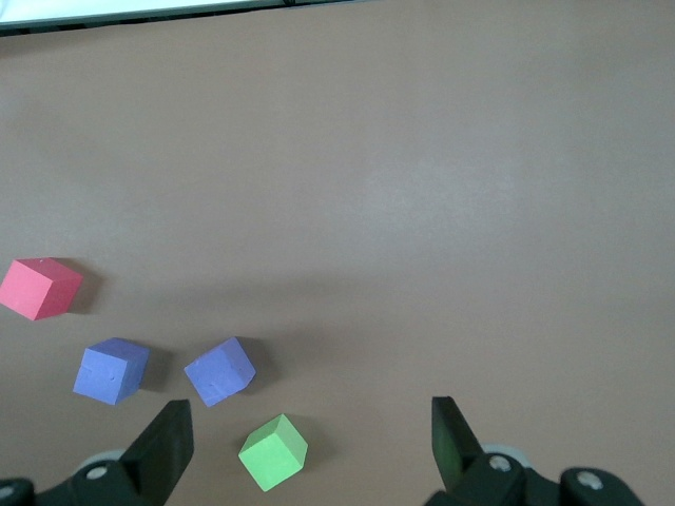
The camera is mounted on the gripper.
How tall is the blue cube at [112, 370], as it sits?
around 6.2 cm

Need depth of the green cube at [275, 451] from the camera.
around 51.4 cm

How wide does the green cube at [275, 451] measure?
around 7.8 cm

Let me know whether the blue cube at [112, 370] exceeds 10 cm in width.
no

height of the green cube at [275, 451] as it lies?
around 6.1 cm

